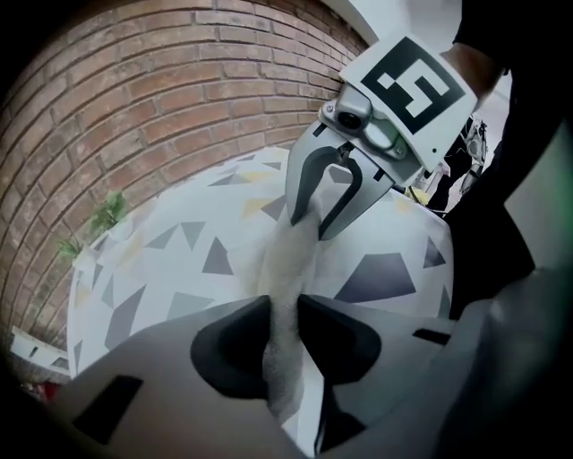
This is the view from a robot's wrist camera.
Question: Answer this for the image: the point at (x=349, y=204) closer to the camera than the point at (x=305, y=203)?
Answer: yep

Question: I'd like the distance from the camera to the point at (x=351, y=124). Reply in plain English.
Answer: Looking through the camera, the point at (x=351, y=124) is about 8.2 centimeters away.

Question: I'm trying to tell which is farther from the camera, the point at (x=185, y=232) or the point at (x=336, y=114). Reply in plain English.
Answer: For the point at (x=185, y=232) versus the point at (x=336, y=114), the deeper object is the point at (x=185, y=232).

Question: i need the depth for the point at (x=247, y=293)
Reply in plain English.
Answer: The estimated depth of the point at (x=247, y=293) from the camera is 13.5 centimeters.

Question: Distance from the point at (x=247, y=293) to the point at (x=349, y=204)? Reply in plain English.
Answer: The Euclidean distance from the point at (x=349, y=204) to the point at (x=247, y=293) measures 13.8 centimeters.

